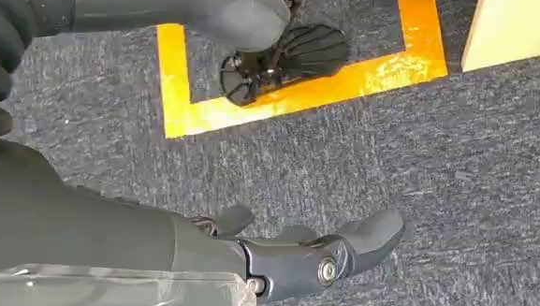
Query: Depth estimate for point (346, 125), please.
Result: 0.696 m.
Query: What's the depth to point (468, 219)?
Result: 0.611 m.
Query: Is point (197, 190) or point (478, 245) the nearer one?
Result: Point (478, 245).
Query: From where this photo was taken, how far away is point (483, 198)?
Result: 0.607 m.
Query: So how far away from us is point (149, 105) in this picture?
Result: 0.848 m.
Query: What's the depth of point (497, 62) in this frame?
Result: 0.618 m.
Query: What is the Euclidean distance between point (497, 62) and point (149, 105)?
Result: 0.651 m.
